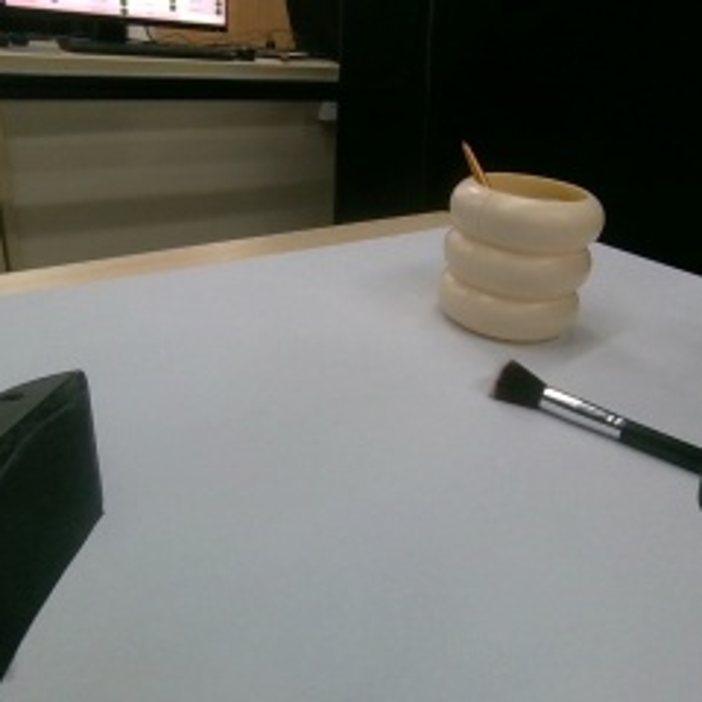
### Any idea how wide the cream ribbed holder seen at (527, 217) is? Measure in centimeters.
About 9.7 cm.

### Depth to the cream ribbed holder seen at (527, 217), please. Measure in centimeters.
About 39.4 cm.

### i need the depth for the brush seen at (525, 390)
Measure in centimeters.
Looks like 36.1 cm.

